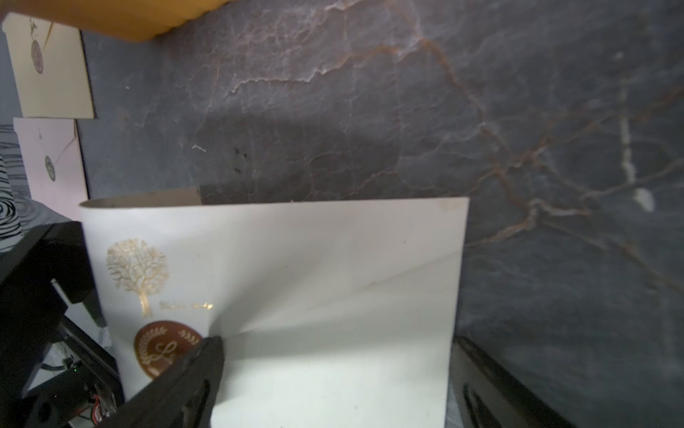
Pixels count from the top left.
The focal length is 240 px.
<question>Tell me how to nudge the arm so it's aiming right at the cream envelope seen at (321, 286).</question>
<answer>0.006 metres left, 0.021 metres up</answer>
<question>how far do the fingers have to go forward to get to the cream envelope seen at (321, 286)</question>
<answer>0.010 metres</answer>
